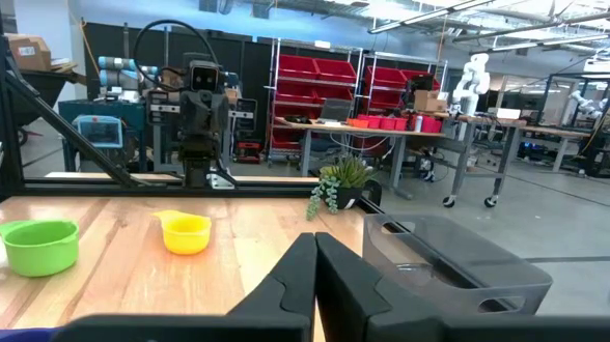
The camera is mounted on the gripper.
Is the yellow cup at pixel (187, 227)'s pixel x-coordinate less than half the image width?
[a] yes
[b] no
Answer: a
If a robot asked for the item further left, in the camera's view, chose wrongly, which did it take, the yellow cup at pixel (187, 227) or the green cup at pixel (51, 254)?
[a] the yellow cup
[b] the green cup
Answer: a
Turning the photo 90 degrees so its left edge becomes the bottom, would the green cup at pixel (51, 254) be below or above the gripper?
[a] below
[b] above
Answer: a
